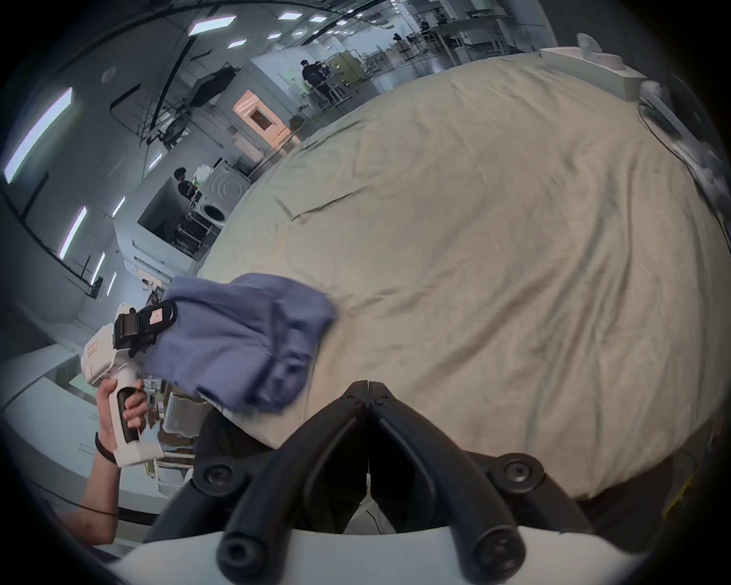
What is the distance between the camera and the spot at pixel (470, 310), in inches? 6.3 inches
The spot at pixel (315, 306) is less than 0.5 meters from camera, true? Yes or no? Yes
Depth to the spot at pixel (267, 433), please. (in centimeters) 21.6 centimeters
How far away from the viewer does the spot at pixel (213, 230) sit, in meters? 5.287 meters
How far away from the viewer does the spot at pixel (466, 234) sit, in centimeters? 18.9 centimeters
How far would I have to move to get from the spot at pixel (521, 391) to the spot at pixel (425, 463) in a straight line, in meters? 0.108 meters
